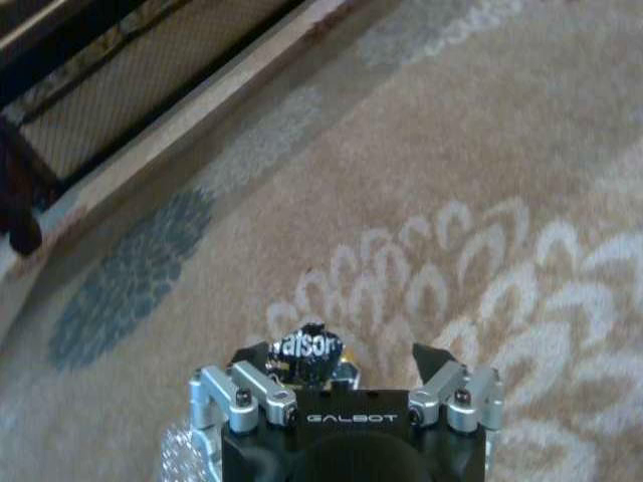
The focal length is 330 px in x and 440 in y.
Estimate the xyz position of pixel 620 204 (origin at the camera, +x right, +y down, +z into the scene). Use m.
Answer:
(0.237, -0.025, 0.262)

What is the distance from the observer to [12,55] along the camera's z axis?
0.449 m

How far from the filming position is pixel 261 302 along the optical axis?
39.4cm

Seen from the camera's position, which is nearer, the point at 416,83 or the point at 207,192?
the point at 416,83

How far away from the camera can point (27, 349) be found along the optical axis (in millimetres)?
636

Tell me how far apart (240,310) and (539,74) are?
43.3 centimetres

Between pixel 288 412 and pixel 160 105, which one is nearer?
pixel 288 412

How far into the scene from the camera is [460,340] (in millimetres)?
256

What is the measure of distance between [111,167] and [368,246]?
1.380m

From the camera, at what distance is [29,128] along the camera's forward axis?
52.57 inches

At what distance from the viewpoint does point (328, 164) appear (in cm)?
51.9

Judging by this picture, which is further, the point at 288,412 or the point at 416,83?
the point at 416,83

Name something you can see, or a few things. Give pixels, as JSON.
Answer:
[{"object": "dark wrapper", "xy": [305, 346]}]

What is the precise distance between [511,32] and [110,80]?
5.063 feet

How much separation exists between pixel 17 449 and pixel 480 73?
30.10 inches

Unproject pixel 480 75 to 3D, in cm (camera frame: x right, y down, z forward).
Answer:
(22.2, -18.3, 46.5)

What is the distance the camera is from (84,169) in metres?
1.476

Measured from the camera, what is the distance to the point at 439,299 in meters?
0.285
